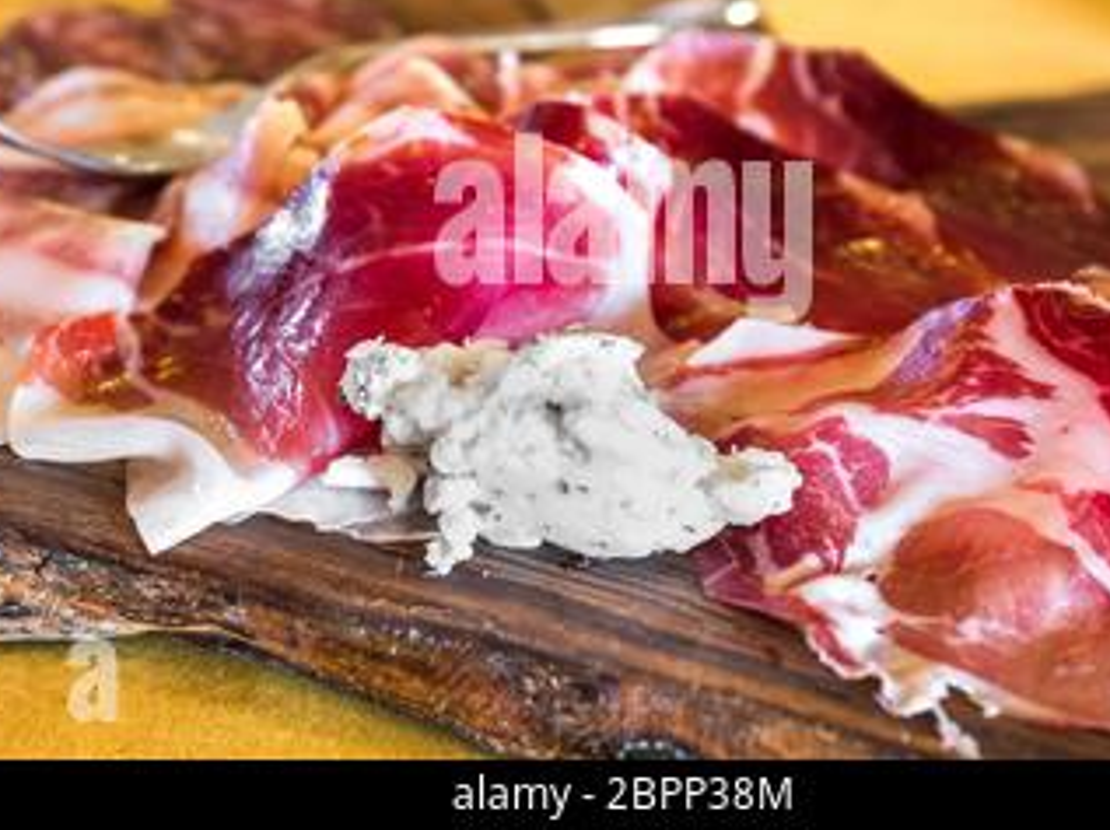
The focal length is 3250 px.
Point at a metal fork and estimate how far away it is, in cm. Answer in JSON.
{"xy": [232, 117], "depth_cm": 69.2}
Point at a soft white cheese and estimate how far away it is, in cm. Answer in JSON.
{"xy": [558, 450], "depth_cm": 55.6}
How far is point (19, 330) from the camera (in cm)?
62.1
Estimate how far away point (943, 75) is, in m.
0.802
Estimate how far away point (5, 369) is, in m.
0.613
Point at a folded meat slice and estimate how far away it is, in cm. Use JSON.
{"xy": [320, 299], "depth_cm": 59.9}
